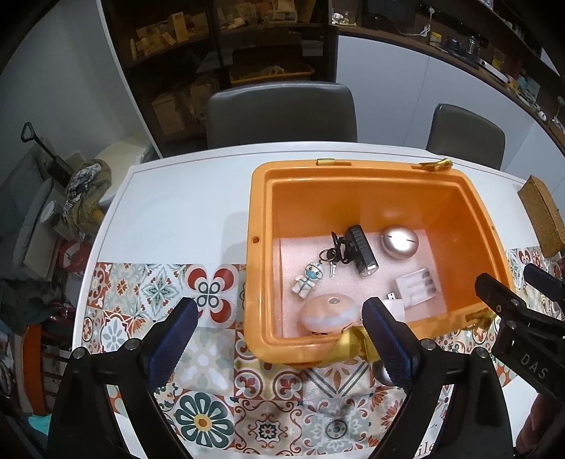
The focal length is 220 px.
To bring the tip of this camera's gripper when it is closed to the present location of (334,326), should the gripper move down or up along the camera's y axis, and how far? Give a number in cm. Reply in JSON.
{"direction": "down", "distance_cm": 5.6}

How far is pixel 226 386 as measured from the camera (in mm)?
241

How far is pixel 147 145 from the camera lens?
0.990 metres

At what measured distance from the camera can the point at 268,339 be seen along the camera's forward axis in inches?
5.66

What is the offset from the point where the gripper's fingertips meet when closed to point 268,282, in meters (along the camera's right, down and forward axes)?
(-0.009, -0.001, 0.039)

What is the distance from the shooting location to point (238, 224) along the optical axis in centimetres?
36.7

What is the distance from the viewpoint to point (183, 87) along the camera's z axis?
758mm

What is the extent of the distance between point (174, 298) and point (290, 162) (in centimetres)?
26.2

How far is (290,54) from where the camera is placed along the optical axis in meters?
0.814

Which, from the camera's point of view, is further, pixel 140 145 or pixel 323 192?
pixel 140 145

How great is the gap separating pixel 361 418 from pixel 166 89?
1374mm

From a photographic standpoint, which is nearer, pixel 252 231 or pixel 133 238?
pixel 252 231

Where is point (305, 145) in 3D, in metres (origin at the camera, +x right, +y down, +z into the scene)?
(0.059, -0.216, 0.462)

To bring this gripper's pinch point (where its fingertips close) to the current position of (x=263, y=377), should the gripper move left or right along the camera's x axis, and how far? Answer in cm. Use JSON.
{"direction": "left", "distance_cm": 2.2}

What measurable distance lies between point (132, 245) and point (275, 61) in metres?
1.030

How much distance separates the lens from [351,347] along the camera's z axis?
0.129 meters

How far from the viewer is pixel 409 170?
0.216 metres

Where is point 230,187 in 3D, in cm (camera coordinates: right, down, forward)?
(-9.7, -10.4, 41.2)

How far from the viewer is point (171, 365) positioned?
7.7 centimetres

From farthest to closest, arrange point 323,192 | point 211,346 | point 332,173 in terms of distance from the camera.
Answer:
point 211,346 → point 323,192 → point 332,173

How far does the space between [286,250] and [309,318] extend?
12.2 centimetres

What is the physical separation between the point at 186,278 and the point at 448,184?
0.416m

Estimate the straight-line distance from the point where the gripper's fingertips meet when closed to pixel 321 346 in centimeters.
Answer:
4.8

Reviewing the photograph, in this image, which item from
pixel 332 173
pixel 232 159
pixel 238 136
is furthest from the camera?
pixel 238 136

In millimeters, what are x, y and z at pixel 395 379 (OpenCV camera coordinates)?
(49, 58, 68)

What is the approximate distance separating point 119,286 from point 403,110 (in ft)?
3.695

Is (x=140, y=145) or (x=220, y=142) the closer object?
(x=220, y=142)
